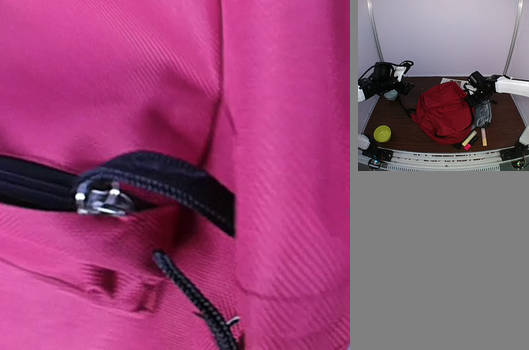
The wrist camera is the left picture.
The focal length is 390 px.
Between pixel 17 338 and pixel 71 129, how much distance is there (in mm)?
90

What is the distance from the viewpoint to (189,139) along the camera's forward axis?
132 millimetres

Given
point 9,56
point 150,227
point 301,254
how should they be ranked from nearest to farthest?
1. point 301,254
2. point 150,227
3. point 9,56

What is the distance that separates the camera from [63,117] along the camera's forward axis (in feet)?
0.466

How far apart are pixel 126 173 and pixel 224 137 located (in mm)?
34

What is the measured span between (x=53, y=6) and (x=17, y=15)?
0.020 m

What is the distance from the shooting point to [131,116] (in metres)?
0.136

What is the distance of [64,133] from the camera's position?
0.142 m

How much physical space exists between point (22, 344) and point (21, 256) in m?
0.039

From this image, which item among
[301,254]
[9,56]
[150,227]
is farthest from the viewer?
[9,56]

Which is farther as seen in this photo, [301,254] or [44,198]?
[44,198]

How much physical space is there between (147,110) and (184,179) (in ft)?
0.101

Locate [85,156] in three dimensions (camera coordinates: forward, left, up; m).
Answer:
(0.139, 0.032, 0.007)

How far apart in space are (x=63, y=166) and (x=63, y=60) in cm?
4.0

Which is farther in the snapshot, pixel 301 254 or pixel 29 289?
pixel 29 289

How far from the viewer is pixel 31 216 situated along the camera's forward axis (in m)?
0.134

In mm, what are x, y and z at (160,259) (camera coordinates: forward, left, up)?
(125, 5, -27)

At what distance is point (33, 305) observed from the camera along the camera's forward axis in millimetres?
148

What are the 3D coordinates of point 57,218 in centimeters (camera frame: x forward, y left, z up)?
(13.1, 4.1, -1.5)

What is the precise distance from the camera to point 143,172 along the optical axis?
0.124 m

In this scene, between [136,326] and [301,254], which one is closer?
[301,254]

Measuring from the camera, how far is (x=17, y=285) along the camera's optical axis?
150 mm

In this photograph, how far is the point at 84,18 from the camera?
0.457 ft
